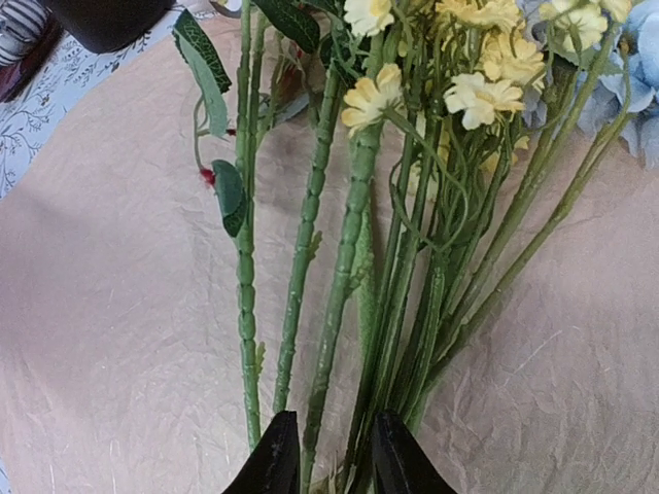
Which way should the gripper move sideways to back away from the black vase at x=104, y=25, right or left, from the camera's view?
Right
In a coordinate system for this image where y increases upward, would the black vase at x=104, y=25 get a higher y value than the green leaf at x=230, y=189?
Yes
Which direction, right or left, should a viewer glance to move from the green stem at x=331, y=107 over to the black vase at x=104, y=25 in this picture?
Left
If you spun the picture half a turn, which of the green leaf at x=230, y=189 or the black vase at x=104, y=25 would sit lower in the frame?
The black vase
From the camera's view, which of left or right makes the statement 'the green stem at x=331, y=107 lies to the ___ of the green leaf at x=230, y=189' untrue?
Left
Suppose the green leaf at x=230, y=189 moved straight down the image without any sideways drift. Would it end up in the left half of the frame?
Yes
